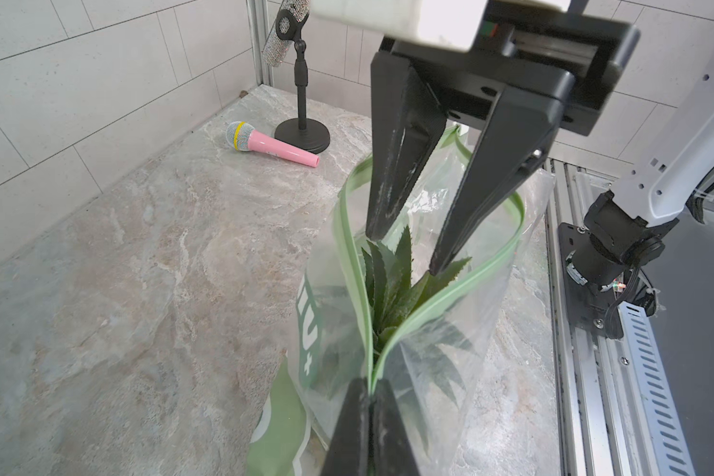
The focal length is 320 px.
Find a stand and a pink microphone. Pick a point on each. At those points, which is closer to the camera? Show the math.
Stand: pixel (302, 132), depth ≈ 66.2 cm
Pink microphone: pixel (242, 137), depth ≈ 59.2 cm
Depths: 59.2 < 66.2
Closer to the camera: pink microphone
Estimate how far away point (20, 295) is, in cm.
38.2
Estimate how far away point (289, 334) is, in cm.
39.4
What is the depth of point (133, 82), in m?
0.523
